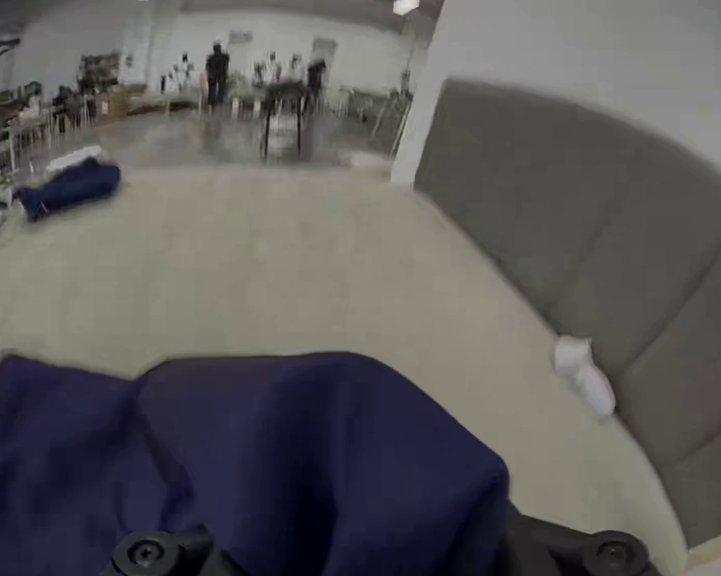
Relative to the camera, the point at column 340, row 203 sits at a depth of 25 inches.
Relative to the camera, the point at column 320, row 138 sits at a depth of 151 inches.
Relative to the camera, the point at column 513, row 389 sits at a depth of 12 inches.
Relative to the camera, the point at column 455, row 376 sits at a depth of 12 inches.
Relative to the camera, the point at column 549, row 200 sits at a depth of 17 inches.
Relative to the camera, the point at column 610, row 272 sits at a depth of 13 inches.
